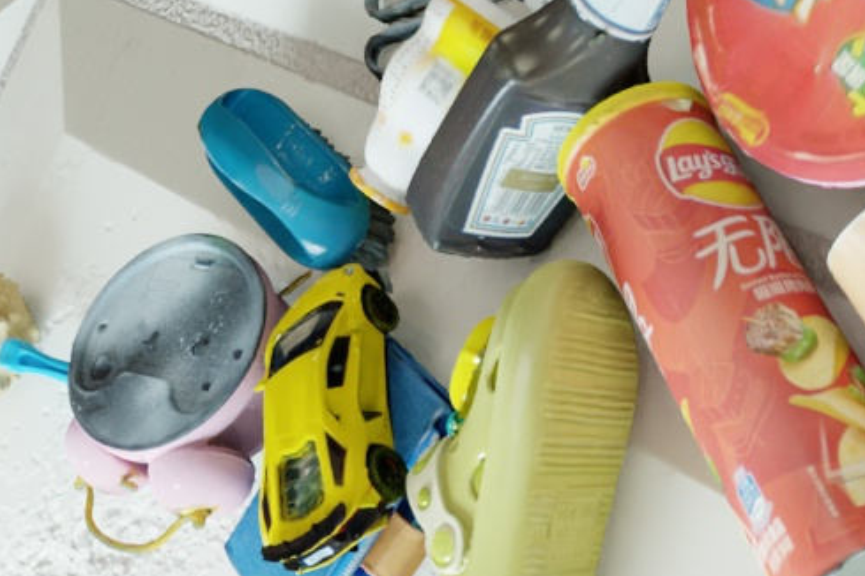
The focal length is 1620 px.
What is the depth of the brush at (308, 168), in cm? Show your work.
Edges: (219, 95), (376, 271)
Actual span across the view ≈ 12.1 cm
Apparent span = √((376 − 219)² + (271 − 95)²) = 236 px
Depth = focal length × actual span ÷ apparent span = 1620 × 12.1 ÷ 236 = 83.1 cm
